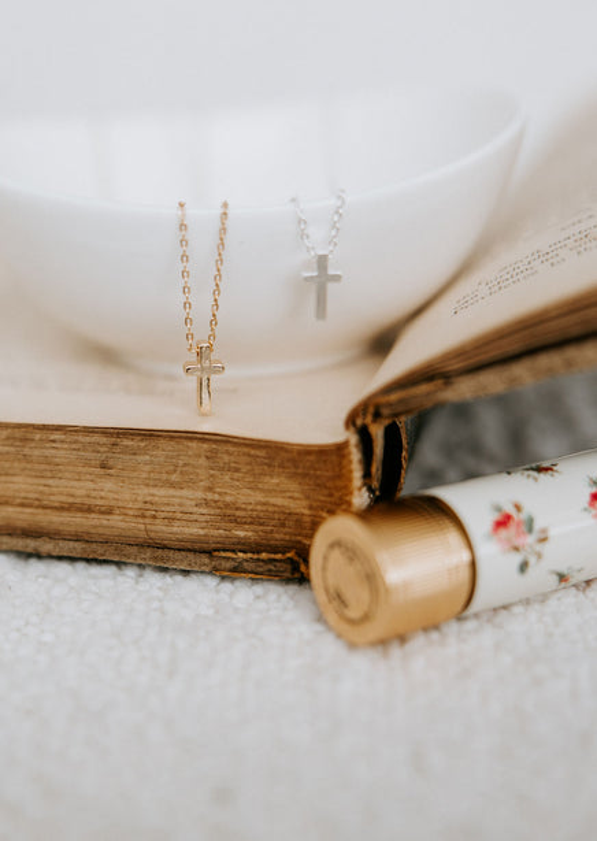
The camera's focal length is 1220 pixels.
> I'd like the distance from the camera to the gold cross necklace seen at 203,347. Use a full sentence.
The gold cross necklace seen at 203,347 has a depth from the camera of 28.6 centimetres.
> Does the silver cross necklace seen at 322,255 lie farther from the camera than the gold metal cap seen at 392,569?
Yes
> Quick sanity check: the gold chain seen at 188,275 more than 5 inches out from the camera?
Yes
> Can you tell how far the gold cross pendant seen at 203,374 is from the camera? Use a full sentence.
The distance between the lens and the gold cross pendant seen at 203,374 is 28.6 centimetres.
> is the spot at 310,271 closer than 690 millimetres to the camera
Yes
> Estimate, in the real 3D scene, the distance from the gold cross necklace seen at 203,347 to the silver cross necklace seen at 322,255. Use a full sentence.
In the real scene, the gold cross necklace seen at 203,347 and the silver cross necklace seen at 322,255 are separated by 3.5 centimetres, point to point.
